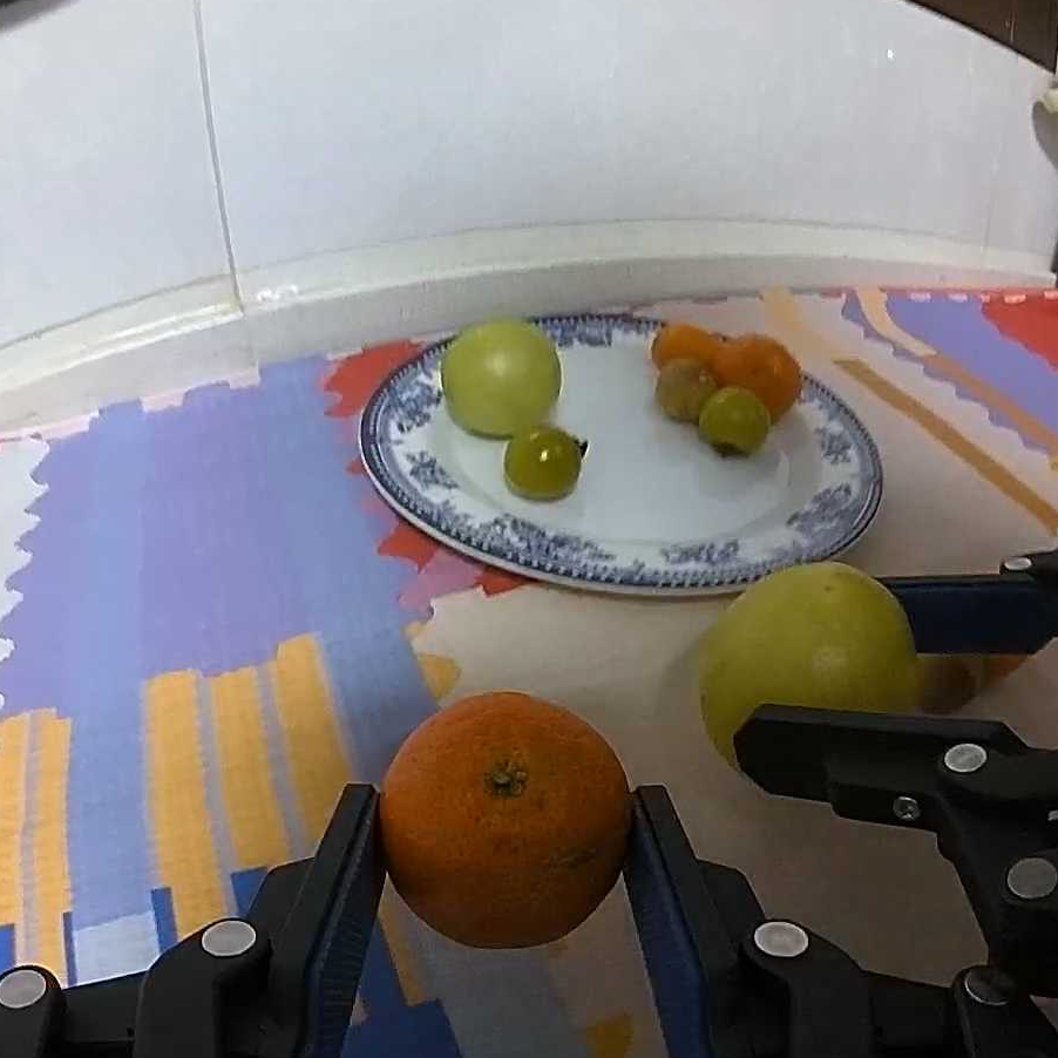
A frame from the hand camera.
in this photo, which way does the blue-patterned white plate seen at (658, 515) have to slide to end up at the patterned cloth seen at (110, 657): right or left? left
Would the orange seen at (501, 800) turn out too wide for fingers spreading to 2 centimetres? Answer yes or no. Yes.
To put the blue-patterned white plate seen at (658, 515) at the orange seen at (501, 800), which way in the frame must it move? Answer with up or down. down
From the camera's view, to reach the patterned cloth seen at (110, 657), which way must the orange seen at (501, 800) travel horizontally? left
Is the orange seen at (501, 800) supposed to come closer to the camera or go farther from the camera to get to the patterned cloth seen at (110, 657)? farther
